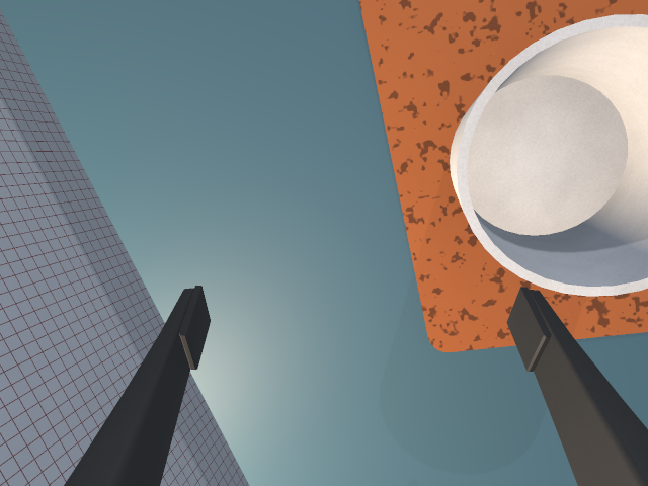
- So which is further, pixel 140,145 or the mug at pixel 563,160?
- That's pixel 140,145.
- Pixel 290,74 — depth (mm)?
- That's 228 mm.
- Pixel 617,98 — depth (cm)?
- Depth: 18.3 cm.
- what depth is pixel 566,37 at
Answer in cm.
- Estimated at 12.0 cm.
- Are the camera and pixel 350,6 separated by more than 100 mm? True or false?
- True.
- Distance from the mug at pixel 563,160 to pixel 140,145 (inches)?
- ~8.9 in
